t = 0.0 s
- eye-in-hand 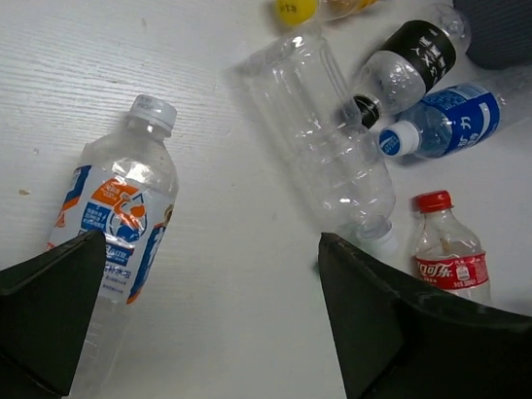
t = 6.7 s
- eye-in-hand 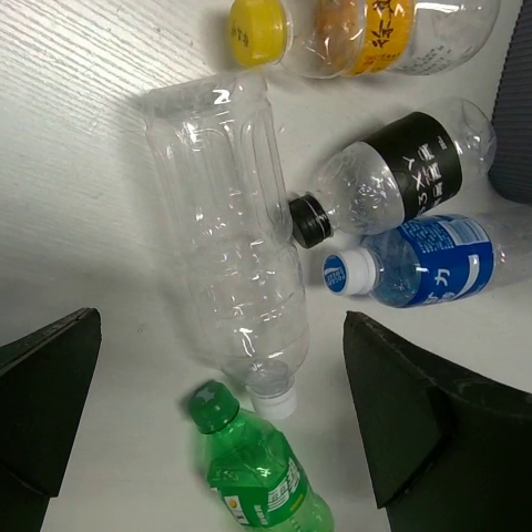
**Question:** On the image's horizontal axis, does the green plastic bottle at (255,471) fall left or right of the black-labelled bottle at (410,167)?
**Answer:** left

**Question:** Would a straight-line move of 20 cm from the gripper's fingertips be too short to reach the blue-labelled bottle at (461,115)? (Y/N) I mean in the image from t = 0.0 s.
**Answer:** Y.

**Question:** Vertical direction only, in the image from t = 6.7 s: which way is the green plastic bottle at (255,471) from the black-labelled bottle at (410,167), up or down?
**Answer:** down

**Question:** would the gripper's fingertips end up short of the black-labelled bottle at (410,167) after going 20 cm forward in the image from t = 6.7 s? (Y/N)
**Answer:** N.

